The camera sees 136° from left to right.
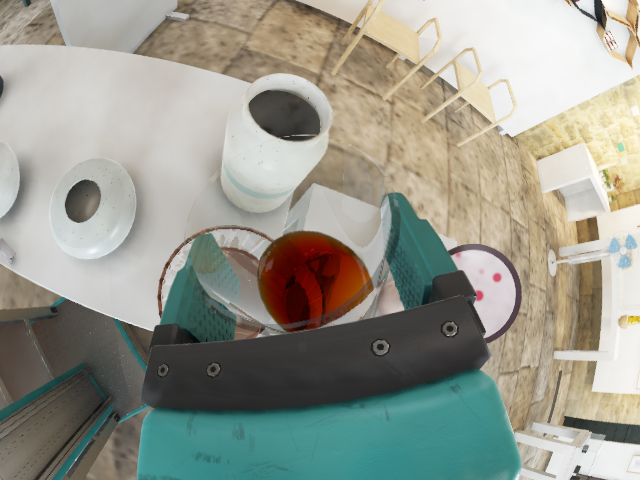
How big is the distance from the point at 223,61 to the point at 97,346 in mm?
1600

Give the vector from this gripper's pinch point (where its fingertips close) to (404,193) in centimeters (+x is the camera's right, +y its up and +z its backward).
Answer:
(52.9, 28.8, -146.0)

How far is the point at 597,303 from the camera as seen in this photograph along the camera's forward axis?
2.525m

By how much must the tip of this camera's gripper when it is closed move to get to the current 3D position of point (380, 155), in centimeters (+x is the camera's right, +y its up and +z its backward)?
(38.0, 52.0, -144.3)

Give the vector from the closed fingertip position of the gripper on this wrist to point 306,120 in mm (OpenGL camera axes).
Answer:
(-9, 162, -206)

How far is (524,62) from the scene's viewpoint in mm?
1413

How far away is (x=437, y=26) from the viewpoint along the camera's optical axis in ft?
3.810

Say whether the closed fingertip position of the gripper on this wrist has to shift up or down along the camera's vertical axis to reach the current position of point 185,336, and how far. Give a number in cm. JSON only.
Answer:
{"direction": "down", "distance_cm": 3.3}

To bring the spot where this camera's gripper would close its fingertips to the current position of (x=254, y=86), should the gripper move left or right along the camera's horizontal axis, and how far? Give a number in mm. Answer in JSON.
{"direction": "left", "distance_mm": 59}

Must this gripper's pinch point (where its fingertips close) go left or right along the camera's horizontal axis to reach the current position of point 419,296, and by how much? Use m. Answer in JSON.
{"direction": "right", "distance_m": 0.042}

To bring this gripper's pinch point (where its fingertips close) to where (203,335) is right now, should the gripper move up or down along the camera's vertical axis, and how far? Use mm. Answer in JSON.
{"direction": "down", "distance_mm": 35}

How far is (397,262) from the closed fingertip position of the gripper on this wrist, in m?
0.047

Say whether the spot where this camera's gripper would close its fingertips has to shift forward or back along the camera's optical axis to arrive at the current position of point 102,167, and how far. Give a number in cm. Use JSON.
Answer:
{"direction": "forward", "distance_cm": 14.6}

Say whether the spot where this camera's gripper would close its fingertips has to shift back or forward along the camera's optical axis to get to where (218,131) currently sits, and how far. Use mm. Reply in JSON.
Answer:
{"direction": "forward", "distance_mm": 300}

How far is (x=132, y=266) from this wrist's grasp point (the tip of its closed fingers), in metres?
0.353

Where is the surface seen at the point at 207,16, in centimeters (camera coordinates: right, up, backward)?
(-77.7, 154.3, -129.6)

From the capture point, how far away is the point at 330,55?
1.599 m

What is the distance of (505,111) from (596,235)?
3.107 meters

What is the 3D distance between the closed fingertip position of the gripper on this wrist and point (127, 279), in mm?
357

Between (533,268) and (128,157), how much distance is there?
10.325ft
